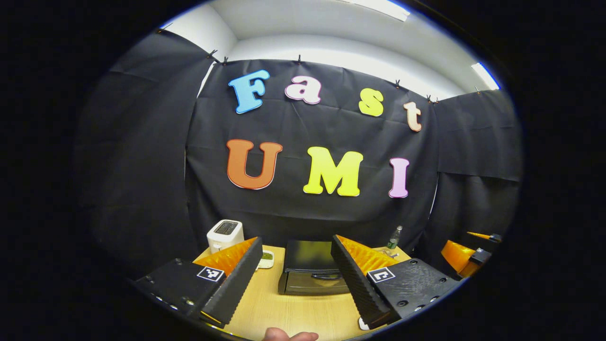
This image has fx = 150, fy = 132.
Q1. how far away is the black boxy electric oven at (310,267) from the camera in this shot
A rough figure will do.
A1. Its depth is about 14 inches.

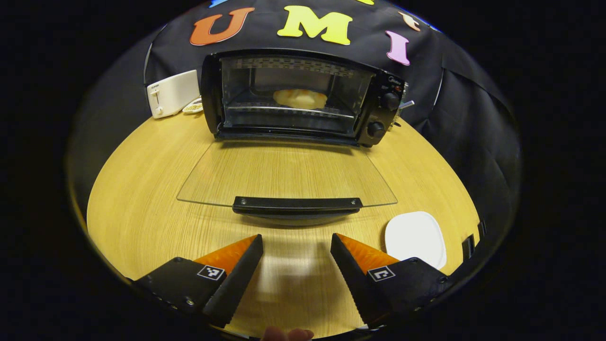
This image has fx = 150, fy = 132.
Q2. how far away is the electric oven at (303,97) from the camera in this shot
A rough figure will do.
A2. Its depth is about 9 inches.

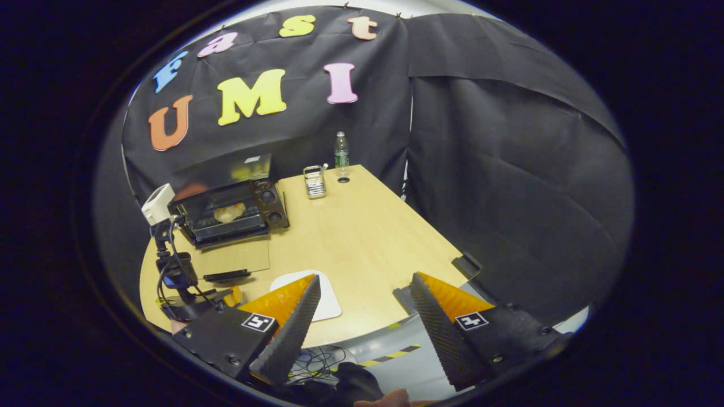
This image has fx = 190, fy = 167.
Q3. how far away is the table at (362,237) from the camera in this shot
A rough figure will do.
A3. Its depth is about 19 inches.

